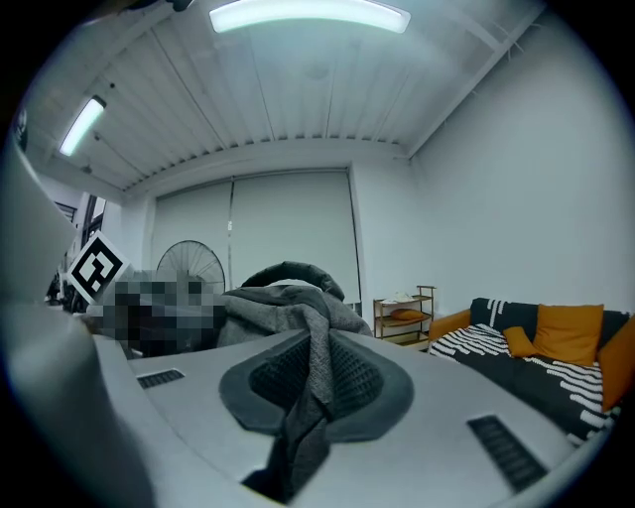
### Where in the image can you see a shelf? Answer "NOT_FOUND" if you can't see it.
(403,320)

### In terms of depth, which comes first from the camera: the point at (194,153) or the point at (447,165)?
the point at (447,165)

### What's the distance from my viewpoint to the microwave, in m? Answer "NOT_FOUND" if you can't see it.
NOT_FOUND

